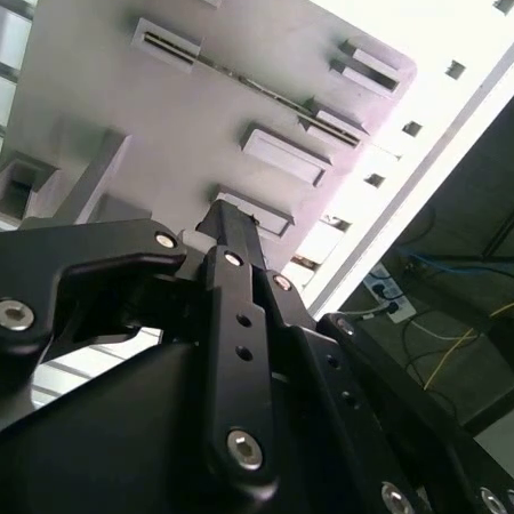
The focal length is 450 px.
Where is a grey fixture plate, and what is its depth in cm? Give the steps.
Pixel: (88, 83)
Opposite edges: (29, 35), (358, 155)
Size in the image = √((358 - 29)² + (155 - 35)²) = 350 px
Real size ≈ 21.6 cm
Depth = focal length × real size / size in the image = 450 × 21.6 / 350 = 27.8 cm
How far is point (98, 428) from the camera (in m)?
0.07
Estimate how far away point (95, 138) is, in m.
0.30
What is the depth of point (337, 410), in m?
0.08
